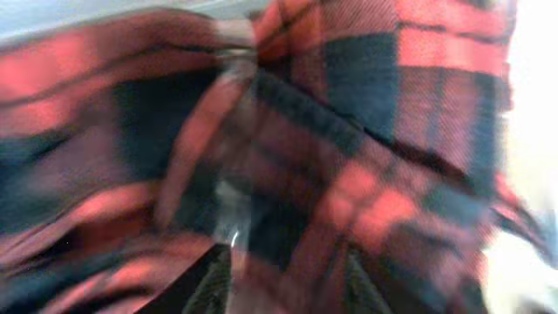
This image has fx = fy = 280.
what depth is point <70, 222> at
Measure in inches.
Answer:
I'd say 3.9 inches.
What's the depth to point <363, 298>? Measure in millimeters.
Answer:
Close to 71 millimeters.
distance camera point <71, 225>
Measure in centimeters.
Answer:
Somewhere near 10.0 centimeters.
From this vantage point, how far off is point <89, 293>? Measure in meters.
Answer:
Point <89, 293> sits about 0.096 meters away.
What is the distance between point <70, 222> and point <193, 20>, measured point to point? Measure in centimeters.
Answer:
Estimated: 8.3 centimeters.
